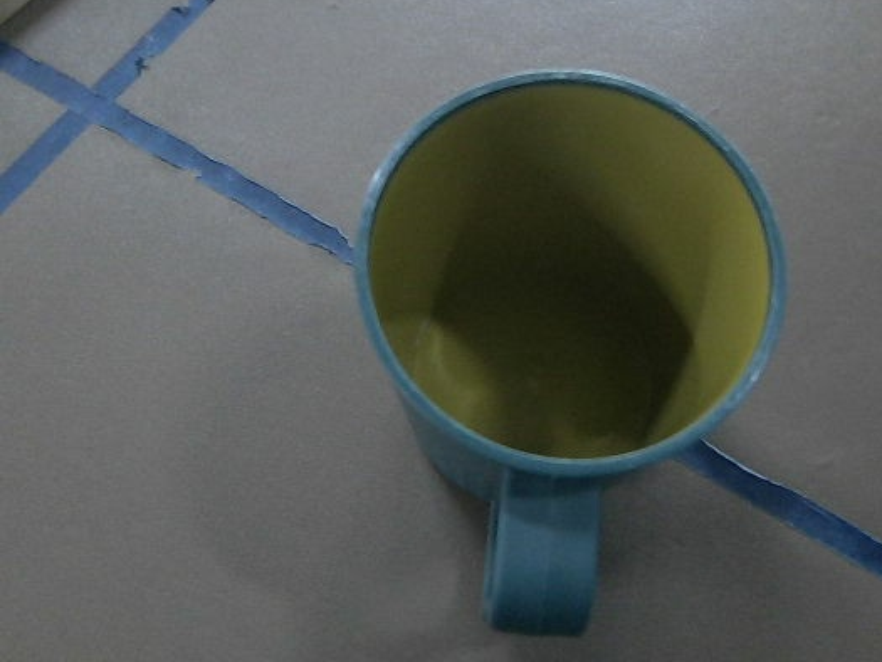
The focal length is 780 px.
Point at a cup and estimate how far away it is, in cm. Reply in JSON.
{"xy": [568, 259], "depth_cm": 23.1}
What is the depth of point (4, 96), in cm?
25.9
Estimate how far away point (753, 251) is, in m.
0.162
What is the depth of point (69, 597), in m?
0.201
